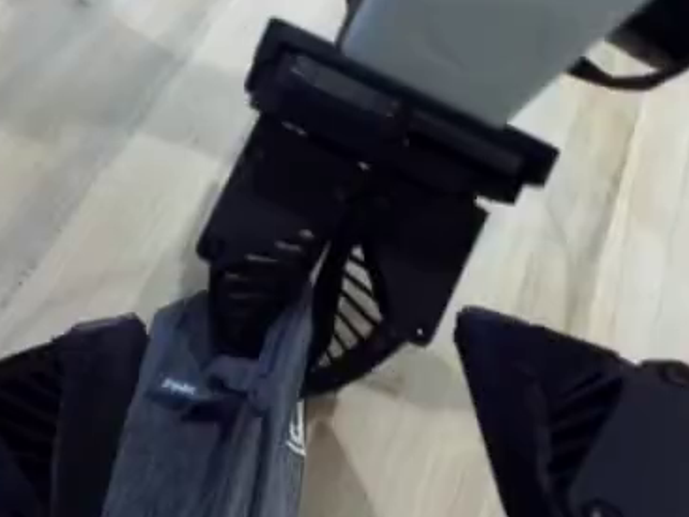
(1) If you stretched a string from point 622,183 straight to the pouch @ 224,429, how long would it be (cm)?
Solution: The distance is about 34.5 cm.
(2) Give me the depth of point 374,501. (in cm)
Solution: Point 374,501 sits about 32.3 cm away.
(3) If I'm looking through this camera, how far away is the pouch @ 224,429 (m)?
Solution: The depth is 0.237 m.
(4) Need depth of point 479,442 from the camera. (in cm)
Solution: Estimated at 35.7 cm.
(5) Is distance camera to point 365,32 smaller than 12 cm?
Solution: No
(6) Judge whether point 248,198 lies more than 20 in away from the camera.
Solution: No
